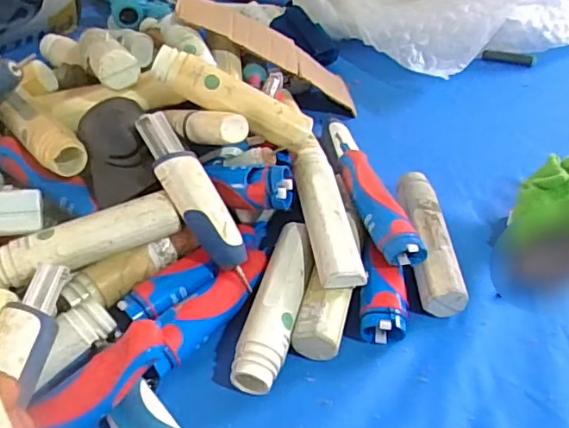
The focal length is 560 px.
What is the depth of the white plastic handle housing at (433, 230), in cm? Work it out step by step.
Edges: (408, 172), (449, 317)
Real size ≈ 12.8 cm
Apparent size = √((449 − 408)² + (317 − 172)²) = 151 px
Distance = focal length × real size ÷ apparent size = 560 × 12.8 ÷ 151 = 47.5 cm
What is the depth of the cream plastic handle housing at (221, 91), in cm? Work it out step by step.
Edges: (155, 58), (308, 141)
Real size ≈ 14.7 cm
Apparent size = √((308 − 155)² + (141 − 58)²) = 174 px
Distance = focal length × real size ÷ apparent size = 560 × 14.7 ÷ 174 = 47.3 cm
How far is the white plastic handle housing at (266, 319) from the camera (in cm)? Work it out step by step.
Edges: (303, 224), (247, 393)
Real size ≈ 13.3 cm
Apparent size = √((303 − 247)² + (393 − 224)²) = 178 px
Distance = focal length × real size ÷ apparent size = 560 × 13.3 ÷ 178 = 41.8 cm
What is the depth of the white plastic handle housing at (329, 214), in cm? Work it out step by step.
Edges: (308, 139), (350, 287)
Real size ≈ 12.6 cm
Apparent size = √((350 − 308)² + (287 − 139)²) = 154 px
Distance = focal length × real size ÷ apparent size = 560 × 12.6 ÷ 154 = 45.8 cm
